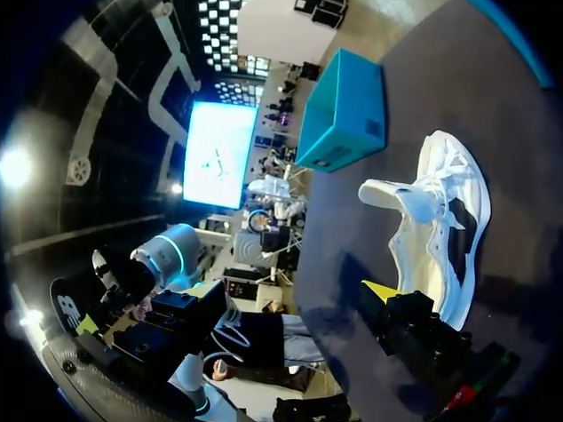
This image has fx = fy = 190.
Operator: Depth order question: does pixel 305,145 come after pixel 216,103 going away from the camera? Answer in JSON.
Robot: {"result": false}
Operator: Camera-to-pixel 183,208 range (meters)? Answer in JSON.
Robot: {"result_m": 5.84}
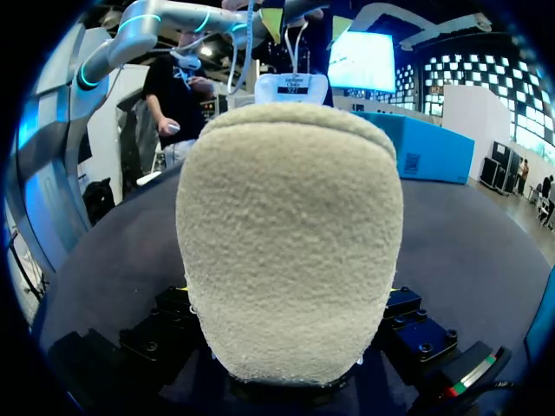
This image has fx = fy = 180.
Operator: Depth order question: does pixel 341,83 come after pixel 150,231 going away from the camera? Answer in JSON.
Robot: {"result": true}
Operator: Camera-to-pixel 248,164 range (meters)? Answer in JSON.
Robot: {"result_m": 0.04}
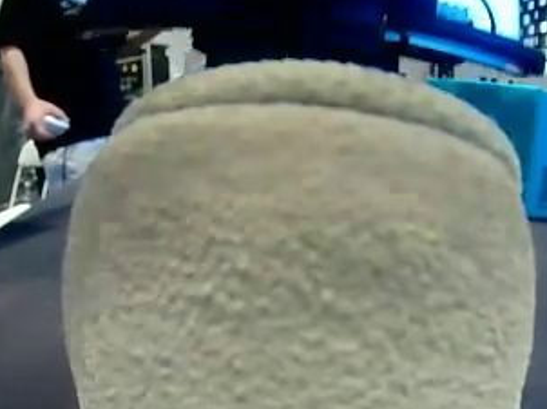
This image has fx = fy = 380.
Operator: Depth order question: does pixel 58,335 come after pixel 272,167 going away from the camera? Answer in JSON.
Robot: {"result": true}
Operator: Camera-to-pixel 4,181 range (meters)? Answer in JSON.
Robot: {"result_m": 2.35}
